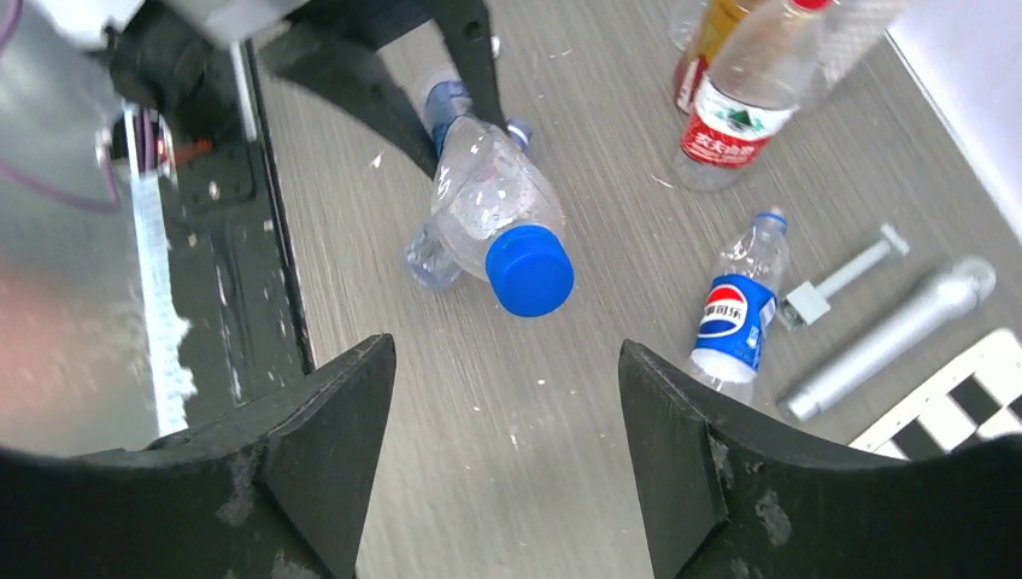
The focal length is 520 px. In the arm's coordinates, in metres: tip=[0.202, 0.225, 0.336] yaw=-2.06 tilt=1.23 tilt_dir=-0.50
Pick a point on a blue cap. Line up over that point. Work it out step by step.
Blue cap: pixel (530, 272)
Where the gripper would land: (500, 438)
Error right in the image ~ 0.010 m
Error up in the image ~ 0.034 m
Image right, in the arm's axes = (cos(yaw), sin(yaw)) = (cos(-2.06), sin(-2.06)) = (-0.470, -0.883)
Image up, in the arm's axes = (-sin(yaw), cos(yaw)) = (0.883, -0.470)
Move = error right * image right + error up * image up = 0.010 * (-0.470, -0.883) + 0.034 * (0.883, -0.470) = (0.025, -0.025) m
New position = tip + move = (0.202, 0.225) + (0.025, -0.025) = (0.227, 0.200) m
Distance to move = sqrt(0.025**2 + (-0.025)**2) = 0.035 m
Already lined up (within 0.02 m)? 0.035 >= 0.02, so no
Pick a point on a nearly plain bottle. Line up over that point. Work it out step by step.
Nearly plain bottle: pixel (764, 66)
Where the gripper would land: (500, 438)
Error right in the image ~ 0.194 m
Error up in the image ~ 0.256 m
Image right, in the arm's axes = (cos(yaw), sin(yaw)) = (cos(-2.06), sin(-2.06)) = (-0.470, -0.883)
Image up, in the arm's axes = (-sin(yaw), cos(yaw)) = (0.883, -0.470)
Move = error right * image right + error up * image up = 0.194 * (-0.470, -0.883) + 0.256 * (0.883, -0.470) = (0.135, -0.292) m
New position = tip + move = (0.202, 0.225) + (0.135, -0.292) = (0.337, -0.067) m
Distance to move = sqrt(0.135**2 + (-0.292)**2) = 0.322 m
Already lined up (within 0.02 m)? 0.322 >= 0.02, so no
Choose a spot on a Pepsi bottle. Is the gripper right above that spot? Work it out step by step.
Pepsi bottle: pixel (739, 308)
Where the gripper would land: (500, 438)
Error right in the image ~ 0.200 m
Error up in the image ~ 0.102 m
Image right, in the arm's axes = (cos(yaw), sin(yaw)) = (cos(-2.06), sin(-2.06)) = (-0.470, -0.883)
Image up, in the arm's axes = (-sin(yaw), cos(yaw)) = (0.883, -0.470)
Move = error right * image right + error up * image up = 0.200 * (-0.470, -0.883) + 0.102 * (0.883, -0.470) = (-0.004, -0.225) m
New position = tip + move = (0.202, 0.225) + (-0.004, -0.225) = (0.198, 0.000) m
Distance to move = sqrt((-0.004)**2 + (-0.225)**2) = 0.225 m
Lined up (within 0.02 m)? 0.225 >= 0.02, so no
